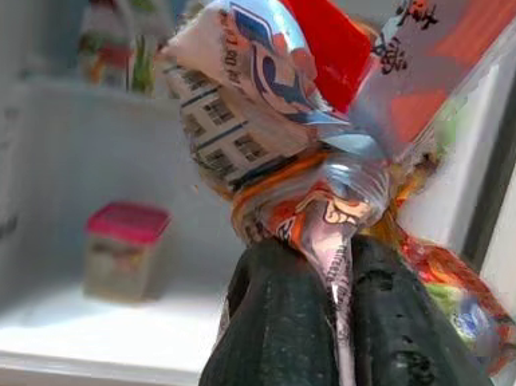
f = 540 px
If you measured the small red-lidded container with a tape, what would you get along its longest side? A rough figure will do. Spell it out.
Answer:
Ninety-two millimetres
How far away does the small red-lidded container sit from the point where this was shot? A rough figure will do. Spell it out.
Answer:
Four hundred fifty-three millimetres
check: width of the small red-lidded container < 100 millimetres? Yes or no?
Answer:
Yes
